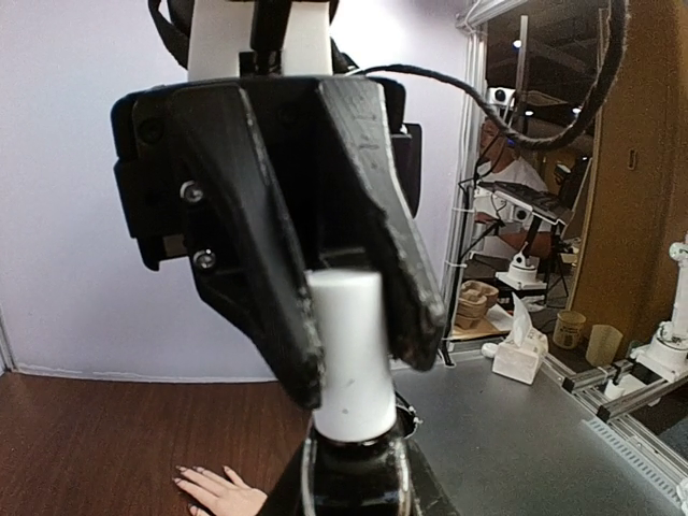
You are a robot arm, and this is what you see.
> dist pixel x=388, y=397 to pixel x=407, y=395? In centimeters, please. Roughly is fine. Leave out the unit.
63
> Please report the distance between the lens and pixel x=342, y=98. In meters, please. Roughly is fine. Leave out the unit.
0.09
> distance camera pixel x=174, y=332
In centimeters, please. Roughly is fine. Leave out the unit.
64
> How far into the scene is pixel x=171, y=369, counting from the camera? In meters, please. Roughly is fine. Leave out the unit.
0.66
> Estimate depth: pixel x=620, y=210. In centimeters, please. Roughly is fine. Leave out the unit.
216
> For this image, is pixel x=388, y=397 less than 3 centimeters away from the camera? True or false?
False
